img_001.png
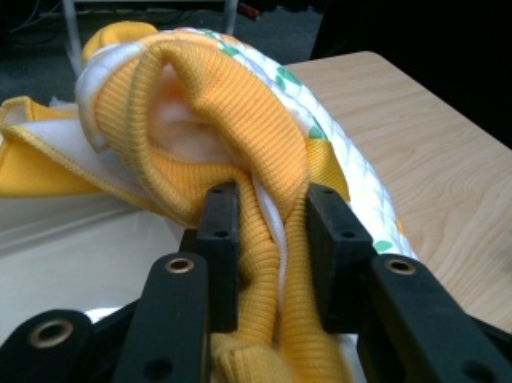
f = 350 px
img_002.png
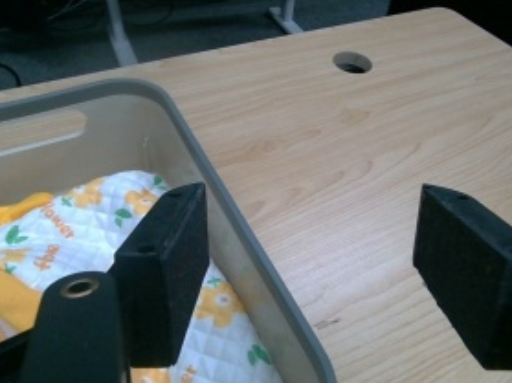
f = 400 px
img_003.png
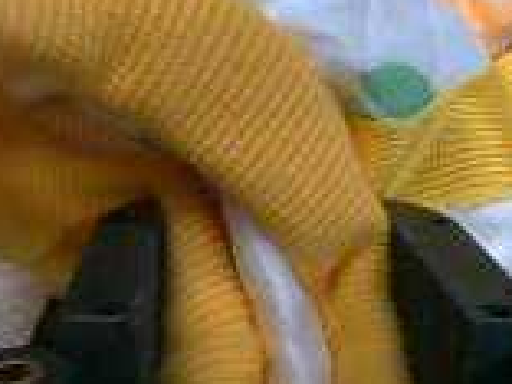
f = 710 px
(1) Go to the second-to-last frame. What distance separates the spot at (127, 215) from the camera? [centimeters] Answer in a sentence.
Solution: Looking through the camera, the spot at (127, 215) is about 26.8 cm away.
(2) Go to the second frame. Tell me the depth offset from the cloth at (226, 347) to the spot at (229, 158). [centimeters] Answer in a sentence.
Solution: The front-to-back separation from the cloth at (226, 347) back to the spot at (229, 158) is 14.8 cm.
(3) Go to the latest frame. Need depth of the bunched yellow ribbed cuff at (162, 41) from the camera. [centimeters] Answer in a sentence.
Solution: The bunched yellow ribbed cuff at (162, 41) lies at roughly 7.1 cm from the camera.
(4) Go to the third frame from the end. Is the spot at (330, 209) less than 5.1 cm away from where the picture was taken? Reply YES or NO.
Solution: NO
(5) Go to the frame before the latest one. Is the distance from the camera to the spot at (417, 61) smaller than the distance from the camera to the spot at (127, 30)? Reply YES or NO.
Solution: YES
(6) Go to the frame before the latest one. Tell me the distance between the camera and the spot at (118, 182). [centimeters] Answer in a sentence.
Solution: The distance from the camera to the spot at (118, 182) is 28.1 cm.
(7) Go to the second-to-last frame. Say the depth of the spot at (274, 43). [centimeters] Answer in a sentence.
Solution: The distance from the camera to the spot at (274, 43) is 50.6 cm.
